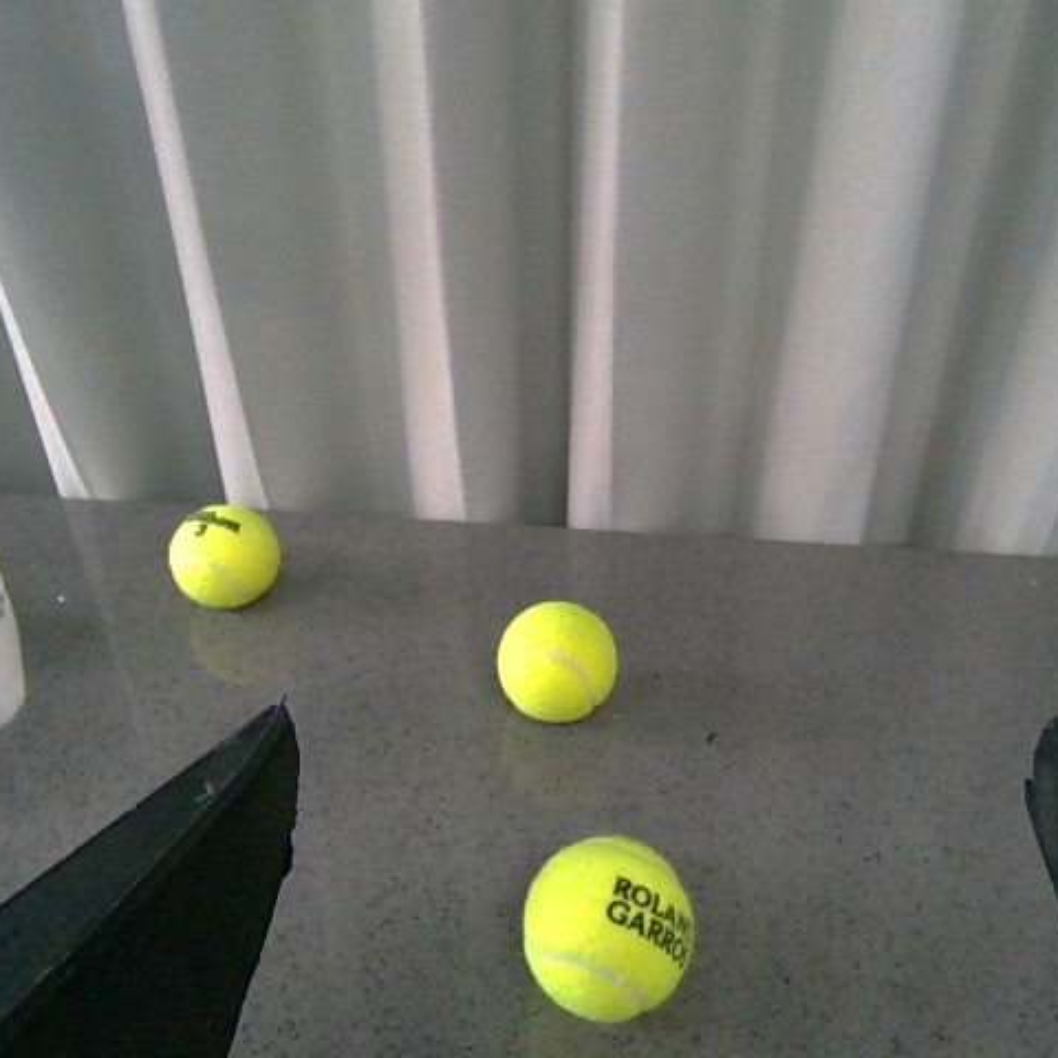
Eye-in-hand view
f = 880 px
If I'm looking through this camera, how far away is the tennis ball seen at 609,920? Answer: 32.8 cm
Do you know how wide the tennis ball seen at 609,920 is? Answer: 6.7 cm
